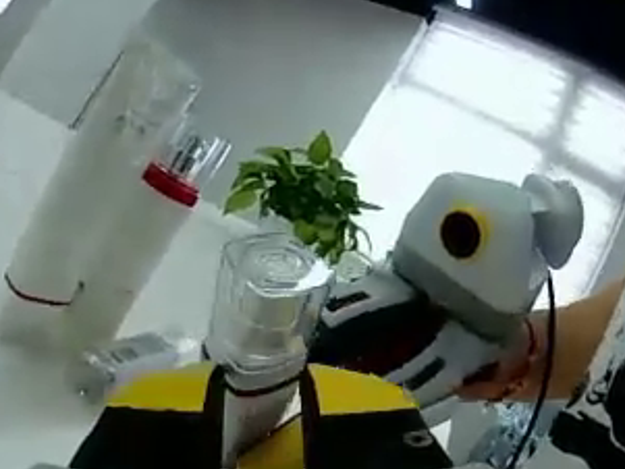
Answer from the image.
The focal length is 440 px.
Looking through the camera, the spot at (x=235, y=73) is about 2.92 metres away.
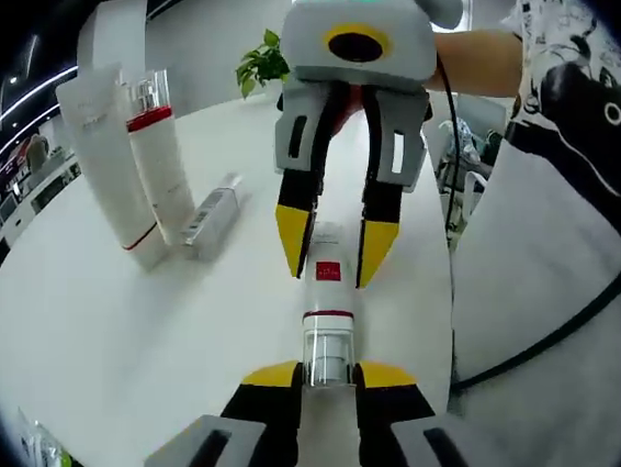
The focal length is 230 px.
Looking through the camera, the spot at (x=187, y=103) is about 2.31 metres away.
